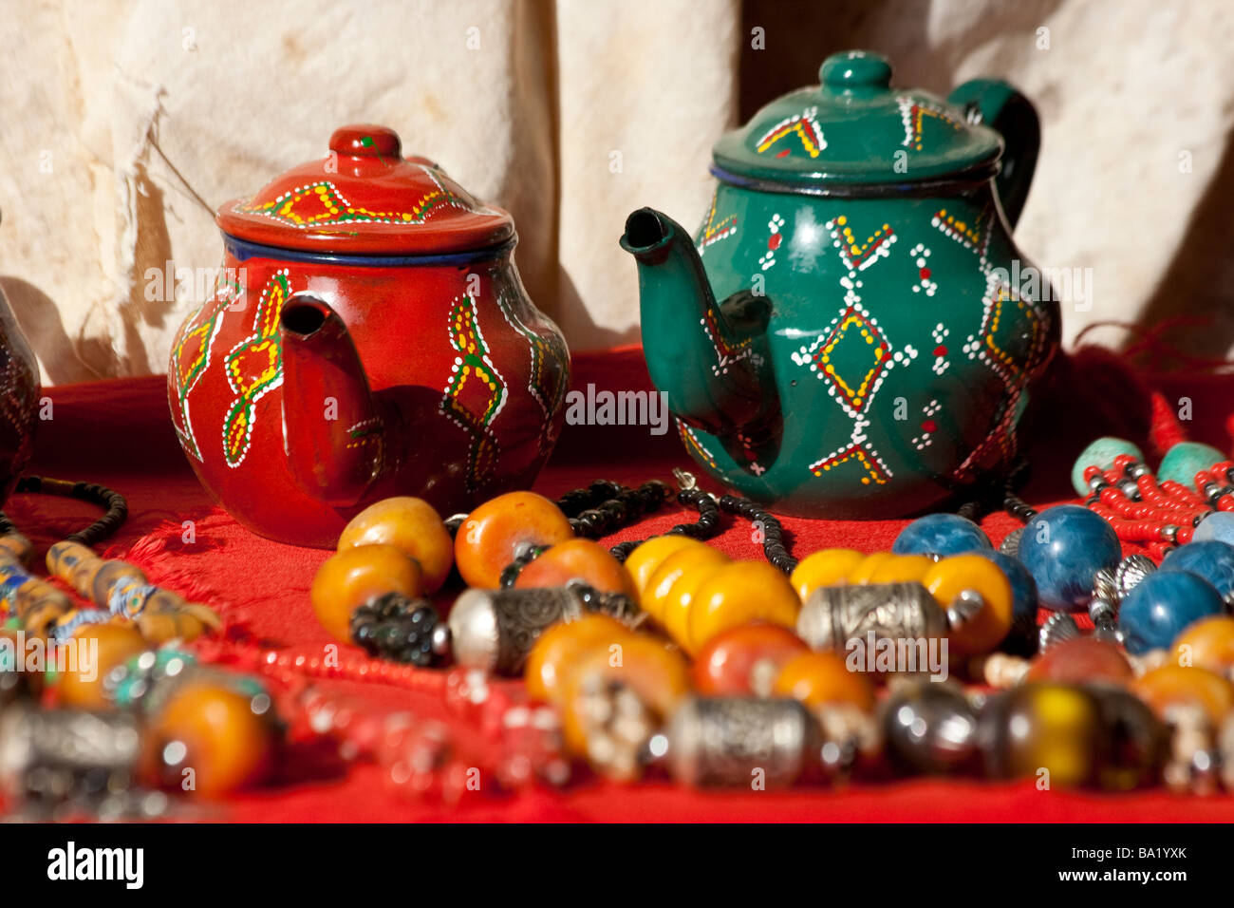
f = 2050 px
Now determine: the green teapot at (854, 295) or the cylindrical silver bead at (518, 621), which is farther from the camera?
green teapot
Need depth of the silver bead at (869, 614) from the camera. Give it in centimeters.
73.4
